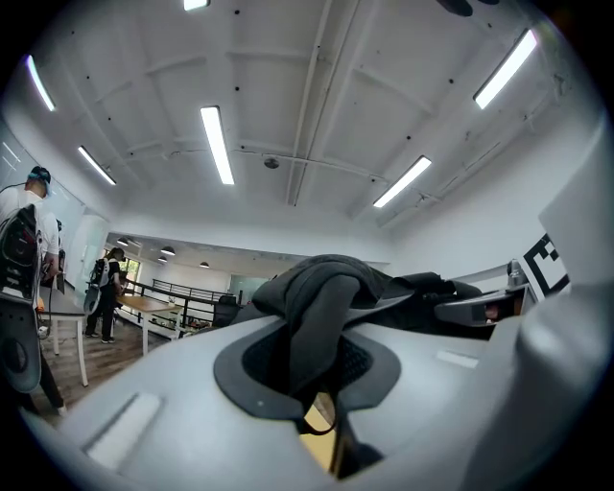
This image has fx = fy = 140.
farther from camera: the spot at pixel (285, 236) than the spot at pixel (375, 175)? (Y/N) Y.
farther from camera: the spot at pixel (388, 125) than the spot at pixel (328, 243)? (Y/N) N.
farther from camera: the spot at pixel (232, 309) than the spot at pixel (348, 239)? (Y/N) N.
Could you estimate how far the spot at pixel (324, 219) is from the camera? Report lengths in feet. 12.3ft.
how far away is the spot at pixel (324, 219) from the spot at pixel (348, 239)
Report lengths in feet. 2.7ft.
